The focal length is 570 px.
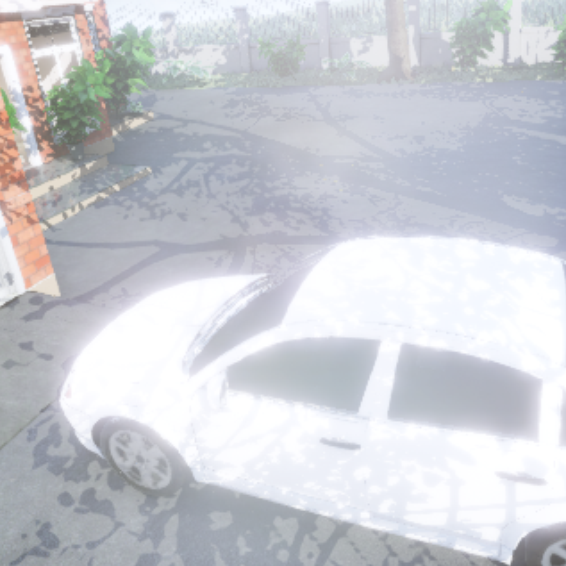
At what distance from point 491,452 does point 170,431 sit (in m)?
1.94

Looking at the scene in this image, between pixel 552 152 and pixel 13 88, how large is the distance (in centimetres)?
983

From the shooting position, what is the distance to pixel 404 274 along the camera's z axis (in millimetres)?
3454

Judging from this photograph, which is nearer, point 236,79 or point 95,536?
point 95,536

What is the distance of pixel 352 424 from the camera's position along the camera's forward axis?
3.16m

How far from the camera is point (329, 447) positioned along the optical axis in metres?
3.25

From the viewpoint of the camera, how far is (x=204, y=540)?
12.5 feet

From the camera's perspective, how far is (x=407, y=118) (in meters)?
13.0

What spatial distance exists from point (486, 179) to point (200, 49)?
16692 mm

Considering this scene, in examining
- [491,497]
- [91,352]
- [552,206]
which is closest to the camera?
[491,497]

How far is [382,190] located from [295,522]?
6.14m

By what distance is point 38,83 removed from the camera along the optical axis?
10.9 metres

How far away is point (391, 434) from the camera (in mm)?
3070

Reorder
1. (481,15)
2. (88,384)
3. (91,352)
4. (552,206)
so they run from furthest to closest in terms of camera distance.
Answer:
(481,15)
(552,206)
(91,352)
(88,384)

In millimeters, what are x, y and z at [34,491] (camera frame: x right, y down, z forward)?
(-1732, 1439, 4348)

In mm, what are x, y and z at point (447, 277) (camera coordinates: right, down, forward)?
(986, -47, 3356)

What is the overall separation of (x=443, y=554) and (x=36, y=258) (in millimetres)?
5073

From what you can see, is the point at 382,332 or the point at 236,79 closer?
the point at 382,332

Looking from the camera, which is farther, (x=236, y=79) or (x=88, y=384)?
(x=236, y=79)

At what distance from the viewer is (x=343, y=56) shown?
18452mm

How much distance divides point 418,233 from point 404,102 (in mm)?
8496

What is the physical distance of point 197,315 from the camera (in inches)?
170

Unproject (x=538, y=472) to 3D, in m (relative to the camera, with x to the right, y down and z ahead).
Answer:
(1.23, 0.89, 2.78)
